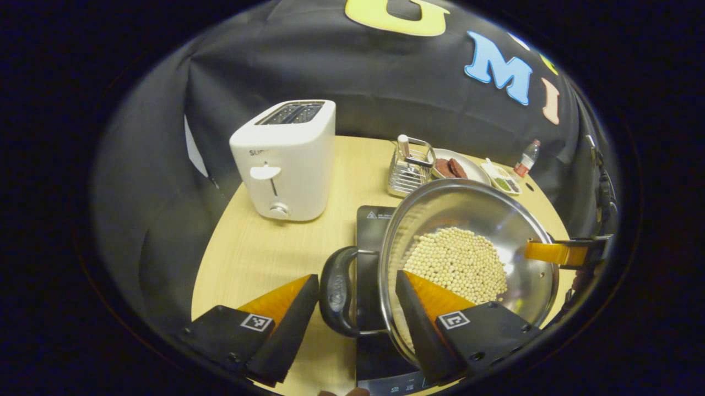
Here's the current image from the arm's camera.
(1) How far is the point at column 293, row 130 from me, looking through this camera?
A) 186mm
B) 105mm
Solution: A
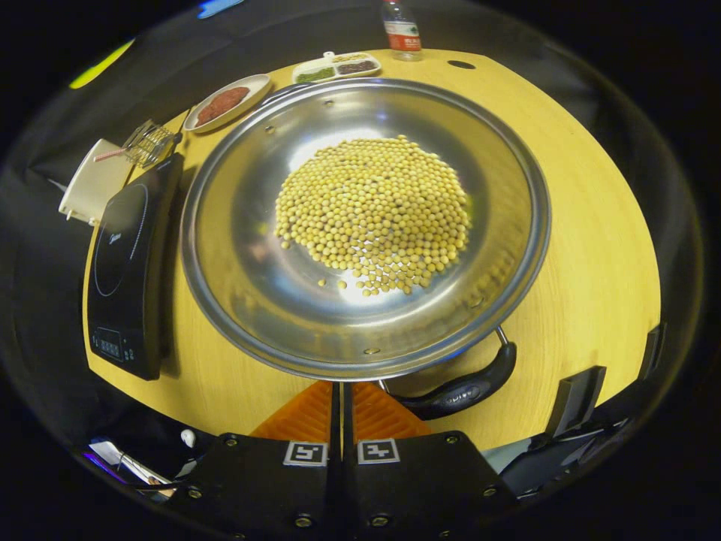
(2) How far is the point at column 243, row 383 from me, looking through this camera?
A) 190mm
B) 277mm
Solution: A
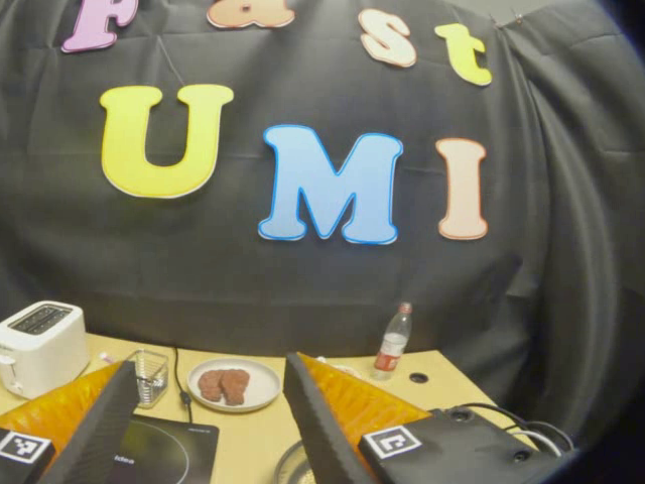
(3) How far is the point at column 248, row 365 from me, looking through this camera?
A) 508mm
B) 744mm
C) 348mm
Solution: B
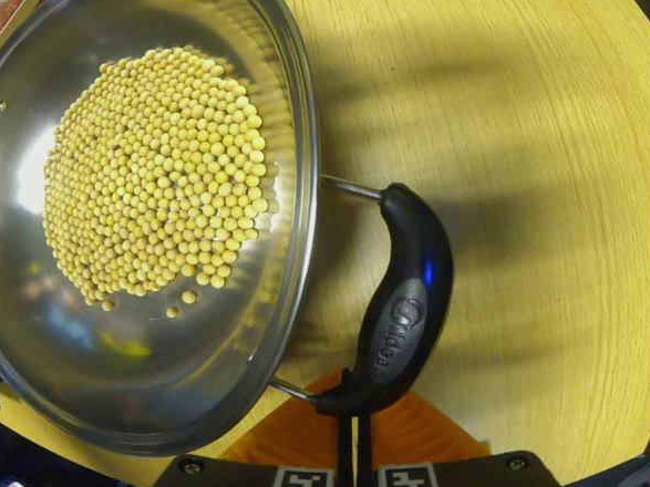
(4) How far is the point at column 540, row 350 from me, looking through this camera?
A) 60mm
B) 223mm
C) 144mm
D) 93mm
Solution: C
